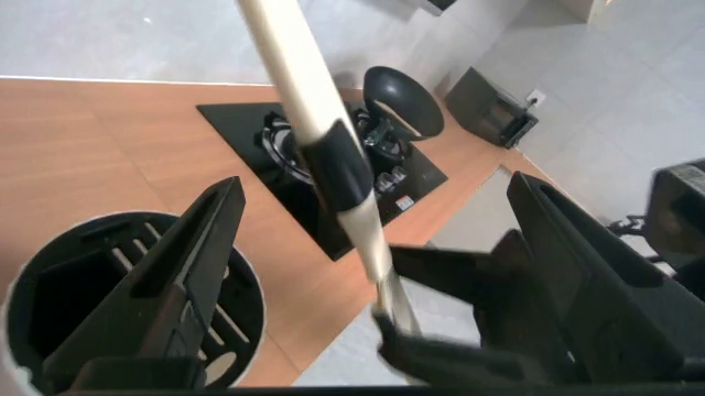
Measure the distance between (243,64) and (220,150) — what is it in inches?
8.80

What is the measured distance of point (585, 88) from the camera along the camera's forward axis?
4.408 feet

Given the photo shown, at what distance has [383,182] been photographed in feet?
2.609

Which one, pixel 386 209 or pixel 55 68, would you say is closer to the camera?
pixel 55 68

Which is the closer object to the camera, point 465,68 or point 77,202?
point 77,202

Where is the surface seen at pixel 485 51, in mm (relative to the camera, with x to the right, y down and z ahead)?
(582, -643, 1525)

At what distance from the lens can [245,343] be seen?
22.7 cm

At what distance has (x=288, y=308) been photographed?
484 mm

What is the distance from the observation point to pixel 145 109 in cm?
55.7

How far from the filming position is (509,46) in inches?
58.23

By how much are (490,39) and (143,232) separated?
158.9 cm

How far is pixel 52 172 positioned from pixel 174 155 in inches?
5.79

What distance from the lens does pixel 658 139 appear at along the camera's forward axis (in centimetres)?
124.6

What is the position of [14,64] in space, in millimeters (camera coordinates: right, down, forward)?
(-442, -178, 463)

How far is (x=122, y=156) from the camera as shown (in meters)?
0.480

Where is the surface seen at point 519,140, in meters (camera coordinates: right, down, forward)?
(0.698, -0.247, 1.460)

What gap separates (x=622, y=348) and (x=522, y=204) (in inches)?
2.11

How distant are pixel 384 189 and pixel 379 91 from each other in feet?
1.136

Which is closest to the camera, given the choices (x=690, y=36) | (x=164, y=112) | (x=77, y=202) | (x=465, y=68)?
(x=77, y=202)

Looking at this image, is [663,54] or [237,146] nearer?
[237,146]

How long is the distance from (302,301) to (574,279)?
44.9 cm

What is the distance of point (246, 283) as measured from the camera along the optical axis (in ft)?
0.832

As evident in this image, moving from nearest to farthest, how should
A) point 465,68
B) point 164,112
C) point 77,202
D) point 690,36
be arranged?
point 77,202 → point 164,112 → point 690,36 → point 465,68
